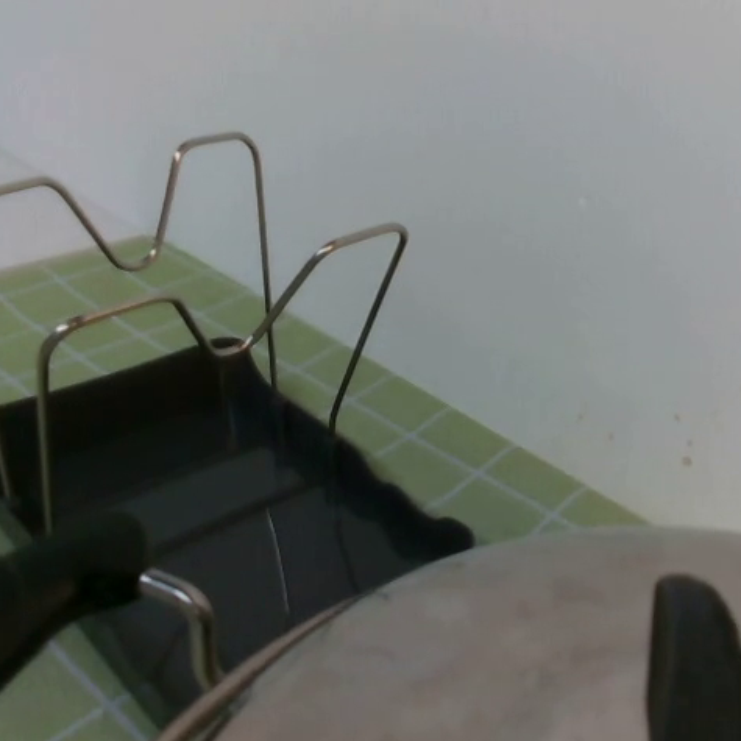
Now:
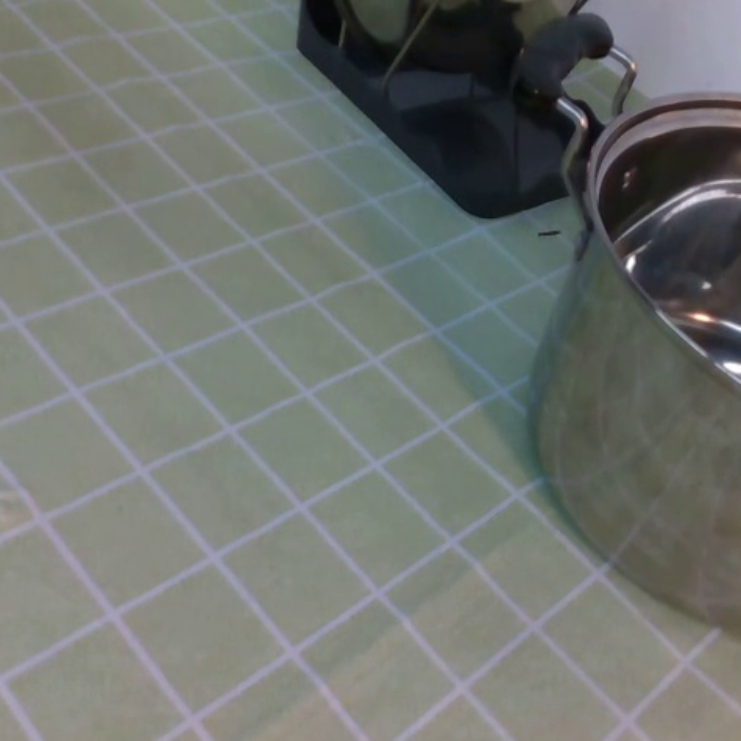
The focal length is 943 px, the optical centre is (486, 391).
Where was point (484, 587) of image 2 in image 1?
out of view
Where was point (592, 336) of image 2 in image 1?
out of view
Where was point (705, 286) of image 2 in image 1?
out of view
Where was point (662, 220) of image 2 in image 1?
out of view
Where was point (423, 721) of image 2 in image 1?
out of view
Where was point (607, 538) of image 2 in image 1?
out of view
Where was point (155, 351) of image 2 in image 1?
out of view
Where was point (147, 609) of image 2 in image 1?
out of view
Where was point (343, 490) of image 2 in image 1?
out of view
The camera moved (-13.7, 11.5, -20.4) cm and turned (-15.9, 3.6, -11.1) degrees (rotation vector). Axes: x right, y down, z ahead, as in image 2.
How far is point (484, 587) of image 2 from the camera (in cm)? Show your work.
In image 1: out of view, so can't triangulate
Depth by eye ≈ 38.3 cm
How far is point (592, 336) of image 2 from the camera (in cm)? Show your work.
In image 1: out of view, so can't triangulate
Depth by eye ≈ 35.8 cm
